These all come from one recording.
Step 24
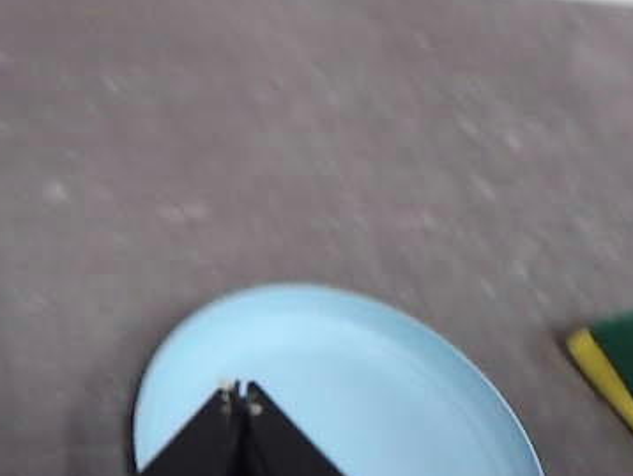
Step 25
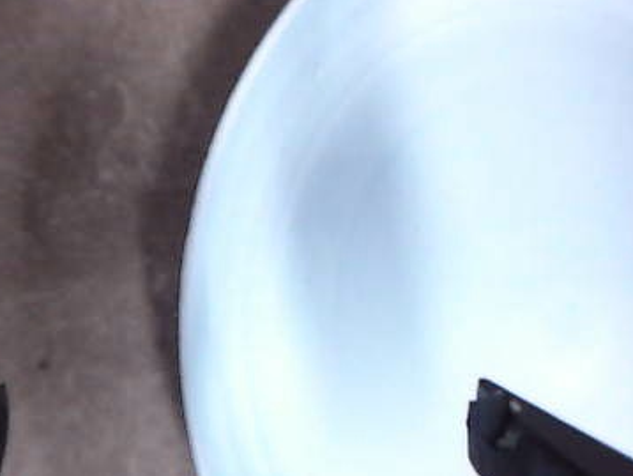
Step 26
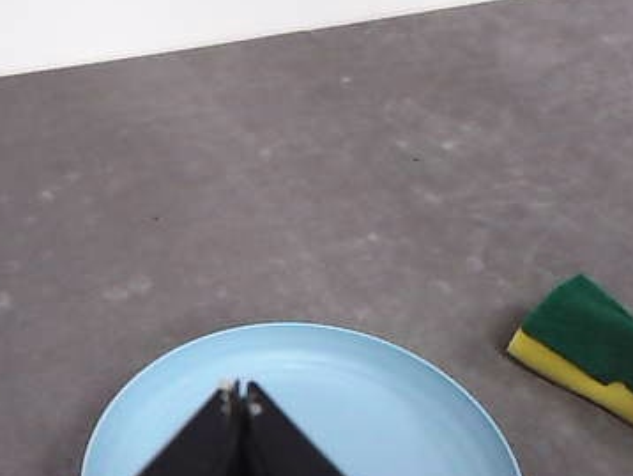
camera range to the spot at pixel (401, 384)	44.0 centimeters.
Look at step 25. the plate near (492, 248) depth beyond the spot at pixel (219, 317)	3.1 centimeters.
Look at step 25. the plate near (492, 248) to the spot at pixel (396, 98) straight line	4.3 centimeters.
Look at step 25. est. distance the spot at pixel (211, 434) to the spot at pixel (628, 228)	12.1 centimeters.
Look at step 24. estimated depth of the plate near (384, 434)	41.9 centimeters.
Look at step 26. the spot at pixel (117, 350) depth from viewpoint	46.0 centimeters.
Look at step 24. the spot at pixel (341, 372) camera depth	43.7 centimeters.
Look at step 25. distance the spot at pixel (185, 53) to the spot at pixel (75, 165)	3.5 centimeters.
